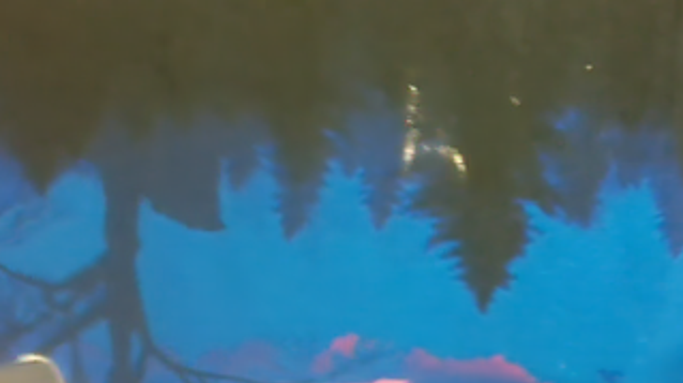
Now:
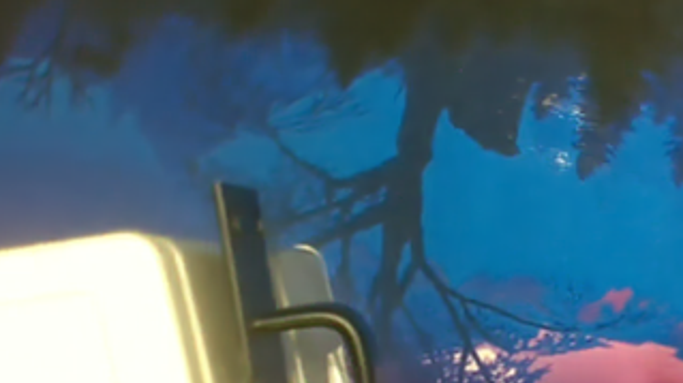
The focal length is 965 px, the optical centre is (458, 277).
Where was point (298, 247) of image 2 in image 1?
[24, 359]
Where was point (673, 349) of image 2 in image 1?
[404, 382]
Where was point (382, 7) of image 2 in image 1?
[65, 114]
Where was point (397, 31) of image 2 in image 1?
[84, 134]
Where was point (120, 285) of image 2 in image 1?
out of view
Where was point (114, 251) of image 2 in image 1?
out of view
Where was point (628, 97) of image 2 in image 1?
[316, 156]
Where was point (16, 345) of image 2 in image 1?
out of view
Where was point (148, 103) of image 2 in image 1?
out of view
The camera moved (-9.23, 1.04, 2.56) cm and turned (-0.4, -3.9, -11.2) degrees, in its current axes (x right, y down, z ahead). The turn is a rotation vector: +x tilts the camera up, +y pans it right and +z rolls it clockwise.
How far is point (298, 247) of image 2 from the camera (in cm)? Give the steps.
Match in image 1: (24, 359)
Lens distortion: small
Without the rotation = (24, 359) rotated by (0.4, 3.9, 11.2) degrees = (94, 273)
Disparity in x = 94 − 298 = -204 px
Pixels from centre = 94 − 458 = -364 px
Depth = (focal length × move right − pixels from centre × move ahead) ÷ disparity = (965 × (-9.23) − (-364) × 2.56) ÷ (-204) = (-8906.95 − (-931.84)) ÷ (-204) = -7975.11 ÷ (-204) = 39.1 cm
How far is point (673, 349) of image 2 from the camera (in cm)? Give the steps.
Match in image 1: (404, 382)
Lens distortion: small
Without the rotation = (404, 382) rotated by (0.4, 3.9, 11.2) degrees = (451, 369)
Disparity in x = 451 − 673 = -222 px
Pixels from centre = 451 − 458 = -7 px
Depth = (focal length × move right − pixels from centre × move ahead) ÷ disparity = (965 × (-9.23) − (-7) × 2.56) ÷ (-222) = (-8906.95 − (-17.92)) ÷ (-222) = -8889.03 ÷ (-222) = 40.0 cm
